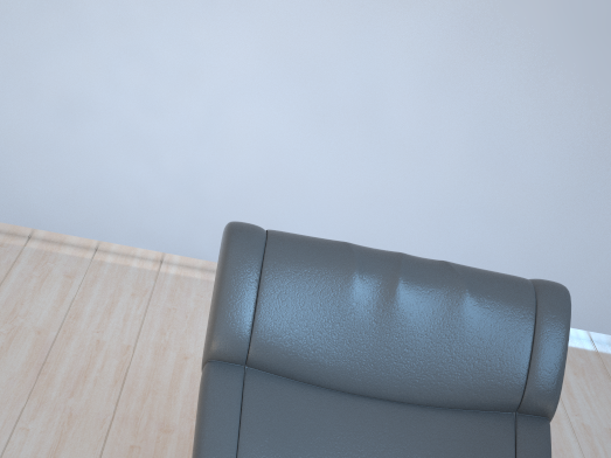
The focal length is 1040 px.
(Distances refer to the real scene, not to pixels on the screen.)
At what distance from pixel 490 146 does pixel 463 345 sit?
73.3 inches

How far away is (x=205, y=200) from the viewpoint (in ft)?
12.8

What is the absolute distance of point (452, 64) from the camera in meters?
3.70

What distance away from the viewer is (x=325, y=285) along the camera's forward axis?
206 centimetres

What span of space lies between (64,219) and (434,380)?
2234 mm

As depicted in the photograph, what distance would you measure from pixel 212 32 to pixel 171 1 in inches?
6.8

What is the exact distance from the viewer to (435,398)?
2.07m

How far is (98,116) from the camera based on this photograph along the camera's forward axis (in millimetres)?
3787

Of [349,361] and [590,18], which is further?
[590,18]

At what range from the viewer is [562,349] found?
2074 mm

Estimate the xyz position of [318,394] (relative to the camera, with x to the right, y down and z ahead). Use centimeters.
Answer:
(3, 33, 206)

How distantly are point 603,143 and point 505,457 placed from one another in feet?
6.81

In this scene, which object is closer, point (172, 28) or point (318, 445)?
point (318, 445)

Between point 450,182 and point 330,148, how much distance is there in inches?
18.6

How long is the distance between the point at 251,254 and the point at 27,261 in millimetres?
1971

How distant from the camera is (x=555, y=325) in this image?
209 cm

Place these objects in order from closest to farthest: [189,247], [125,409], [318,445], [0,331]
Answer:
[318,445], [125,409], [0,331], [189,247]

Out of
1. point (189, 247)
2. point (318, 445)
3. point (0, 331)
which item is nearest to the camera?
point (318, 445)

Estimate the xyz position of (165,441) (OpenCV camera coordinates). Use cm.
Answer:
(-40, 61, 299)

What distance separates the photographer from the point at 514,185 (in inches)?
153

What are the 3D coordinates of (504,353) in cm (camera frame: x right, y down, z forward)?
(40, 25, 207)

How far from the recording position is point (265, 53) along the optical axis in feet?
12.1

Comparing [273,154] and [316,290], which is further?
[273,154]
